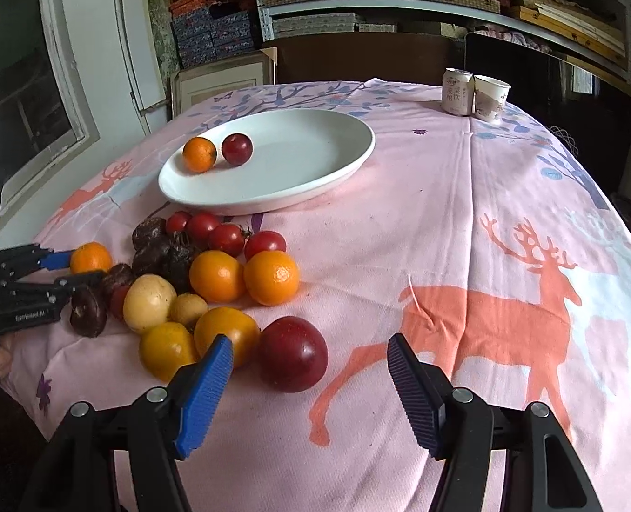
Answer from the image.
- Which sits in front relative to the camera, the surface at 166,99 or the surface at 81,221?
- the surface at 81,221
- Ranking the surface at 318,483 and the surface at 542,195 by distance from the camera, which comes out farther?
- the surface at 542,195
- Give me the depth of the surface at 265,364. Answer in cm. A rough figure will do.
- 13 cm
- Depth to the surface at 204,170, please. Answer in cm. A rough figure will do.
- 33 cm
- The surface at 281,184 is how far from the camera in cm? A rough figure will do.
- 30 cm
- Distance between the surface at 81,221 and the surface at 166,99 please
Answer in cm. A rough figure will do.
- 146 cm
